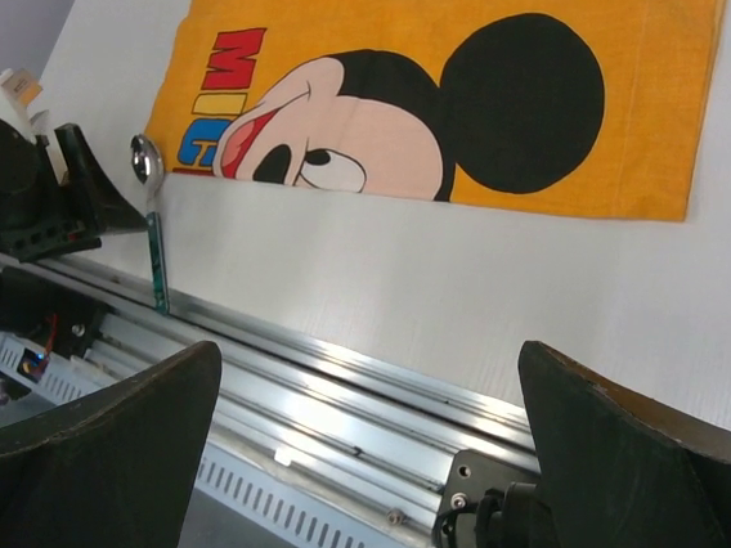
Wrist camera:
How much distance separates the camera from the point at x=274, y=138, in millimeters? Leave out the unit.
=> 512
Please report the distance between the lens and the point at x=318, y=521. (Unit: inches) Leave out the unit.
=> 15.2
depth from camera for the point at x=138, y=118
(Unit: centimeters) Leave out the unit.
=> 62.0
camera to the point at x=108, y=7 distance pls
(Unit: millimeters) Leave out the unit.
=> 717
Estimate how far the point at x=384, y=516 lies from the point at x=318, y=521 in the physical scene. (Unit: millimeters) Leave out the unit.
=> 56
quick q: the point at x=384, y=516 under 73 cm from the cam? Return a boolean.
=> true
